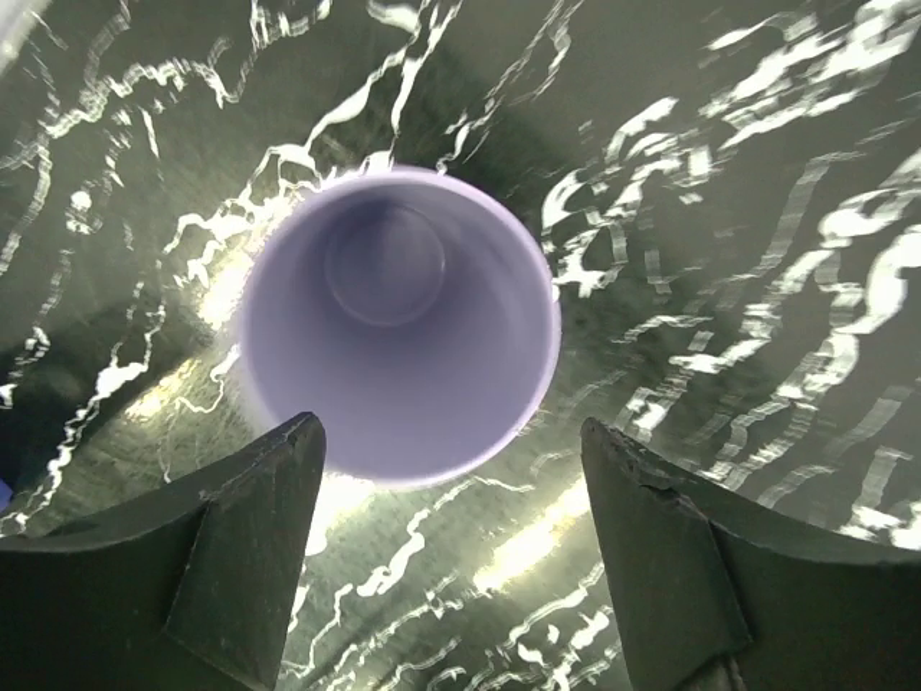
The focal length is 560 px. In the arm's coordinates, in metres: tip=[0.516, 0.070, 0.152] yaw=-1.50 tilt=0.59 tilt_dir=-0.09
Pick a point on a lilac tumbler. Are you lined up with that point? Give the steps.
Lilac tumbler: pixel (400, 310)
Where the gripper would land: (439, 354)
Gap right in the image ≈ -0.014 m
Gap up in the image ≈ 0.004 m
Image right, in the arm's axes = (cos(yaw), sin(yaw)) = (cos(-1.50), sin(-1.50)) = (0.071, -0.997)
Image up, in the arm's axes = (-sin(yaw), cos(yaw)) = (0.997, 0.071)
Move = gap right · image right + gap up · image up = -0.014 · (0.071, -0.997) + 0.004 · (0.997, 0.071) = (0.003, 0.014) m
Target = tip + move = (0.516, 0.070) + (0.003, 0.014) = (0.519, 0.084) m
Distance to move = √(0.003² + 0.014²) = 0.014 m
Lined up (within 0.02 m)? 0.014 < 0.02, so yes
